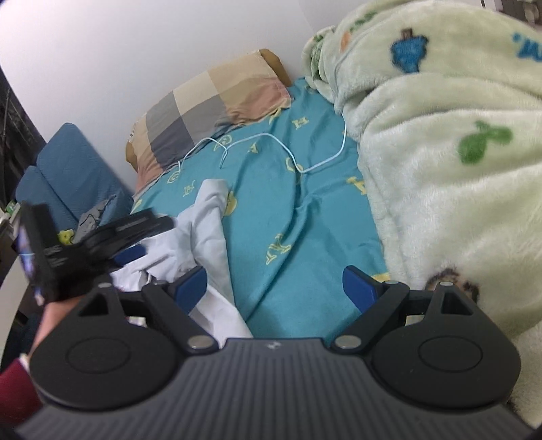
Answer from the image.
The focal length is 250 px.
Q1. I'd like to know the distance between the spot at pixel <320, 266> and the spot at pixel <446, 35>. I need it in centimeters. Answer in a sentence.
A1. Going straight from the spot at pixel <320, 266> to the spot at pixel <446, 35> covers 31.1 centimeters.

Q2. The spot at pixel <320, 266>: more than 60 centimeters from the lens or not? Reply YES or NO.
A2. NO.

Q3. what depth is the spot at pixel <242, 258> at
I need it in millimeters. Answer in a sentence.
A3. The distance from the camera to the spot at pixel <242, 258> is 367 millimeters.

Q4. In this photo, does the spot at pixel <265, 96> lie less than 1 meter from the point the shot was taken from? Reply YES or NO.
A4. YES.

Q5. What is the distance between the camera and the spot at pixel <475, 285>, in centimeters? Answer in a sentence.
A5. Along the camera's viewing axis, the spot at pixel <475, 285> is 9.5 centimeters out.

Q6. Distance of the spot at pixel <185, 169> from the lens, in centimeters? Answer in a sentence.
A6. The spot at pixel <185, 169> lies at roughly 78.3 centimeters from the camera.

